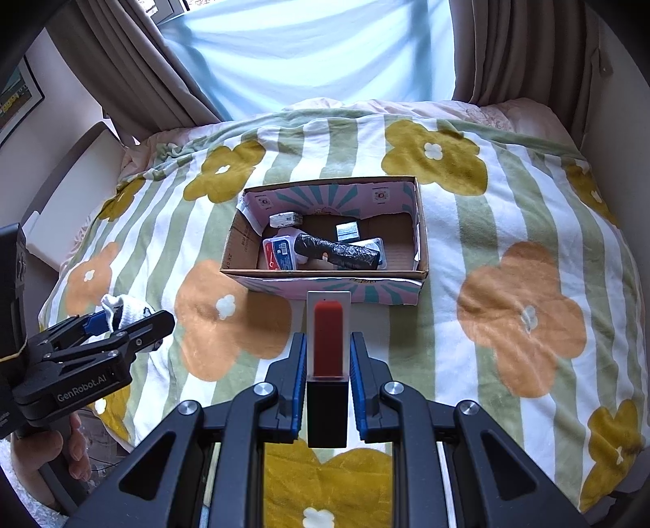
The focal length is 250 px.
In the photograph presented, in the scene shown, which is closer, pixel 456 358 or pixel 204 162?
pixel 456 358

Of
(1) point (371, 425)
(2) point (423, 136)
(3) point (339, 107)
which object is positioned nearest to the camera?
(1) point (371, 425)

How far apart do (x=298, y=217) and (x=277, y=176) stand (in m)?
0.16

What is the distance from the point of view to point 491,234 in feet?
1.22

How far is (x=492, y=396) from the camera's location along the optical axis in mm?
276

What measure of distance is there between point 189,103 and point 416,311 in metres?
1.11

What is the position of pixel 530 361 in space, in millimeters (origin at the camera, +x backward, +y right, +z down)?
(-276, 322, 131)

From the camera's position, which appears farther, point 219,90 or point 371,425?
point 219,90

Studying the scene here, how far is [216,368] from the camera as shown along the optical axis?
392mm

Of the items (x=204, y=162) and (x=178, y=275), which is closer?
(x=178, y=275)

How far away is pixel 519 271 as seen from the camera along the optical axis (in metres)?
0.35

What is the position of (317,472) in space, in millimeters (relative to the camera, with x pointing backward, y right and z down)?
(-268, -12, 268)

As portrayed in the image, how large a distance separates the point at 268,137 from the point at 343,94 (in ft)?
1.58

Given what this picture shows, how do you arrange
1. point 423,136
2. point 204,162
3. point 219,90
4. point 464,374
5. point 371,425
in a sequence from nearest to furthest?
1. point 371,425
2. point 464,374
3. point 423,136
4. point 204,162
5. point 219,90

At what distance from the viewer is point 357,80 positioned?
76.4cm

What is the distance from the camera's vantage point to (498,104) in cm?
53.1

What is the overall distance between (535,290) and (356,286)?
1.077 ft

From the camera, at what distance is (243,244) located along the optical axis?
1.438 feet

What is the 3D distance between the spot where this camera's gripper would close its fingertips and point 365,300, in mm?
279

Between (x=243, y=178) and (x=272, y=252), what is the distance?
277mm

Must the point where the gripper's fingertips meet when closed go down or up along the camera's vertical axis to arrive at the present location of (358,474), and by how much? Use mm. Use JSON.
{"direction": "down", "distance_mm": 231}

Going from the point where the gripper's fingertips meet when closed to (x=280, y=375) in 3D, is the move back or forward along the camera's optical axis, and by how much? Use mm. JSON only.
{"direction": "back", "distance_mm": 42}

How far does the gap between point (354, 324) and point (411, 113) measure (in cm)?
60.1

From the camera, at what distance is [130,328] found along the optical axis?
0.12 meters

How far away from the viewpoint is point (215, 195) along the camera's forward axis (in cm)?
57.4

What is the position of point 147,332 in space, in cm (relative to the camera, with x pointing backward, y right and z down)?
(-13.2, -11.9, 3.6)

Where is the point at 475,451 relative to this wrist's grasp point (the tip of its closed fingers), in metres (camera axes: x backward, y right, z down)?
(0.085, 0.038, 0.008)
